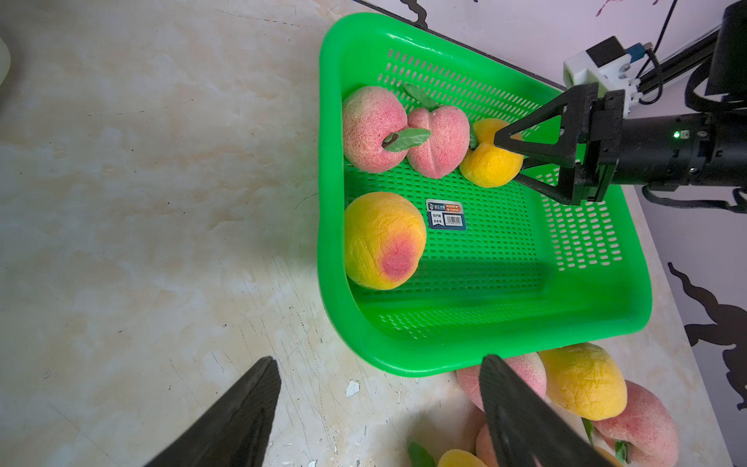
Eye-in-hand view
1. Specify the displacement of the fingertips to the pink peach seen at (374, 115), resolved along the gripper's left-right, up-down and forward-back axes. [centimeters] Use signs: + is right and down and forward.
(+0.0, -6.6, +17.2)
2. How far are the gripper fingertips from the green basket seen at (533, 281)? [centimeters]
32.8
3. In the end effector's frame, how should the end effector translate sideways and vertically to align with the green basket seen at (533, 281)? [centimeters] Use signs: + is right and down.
(+21.0, +13.1)
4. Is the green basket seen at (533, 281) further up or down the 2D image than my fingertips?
up
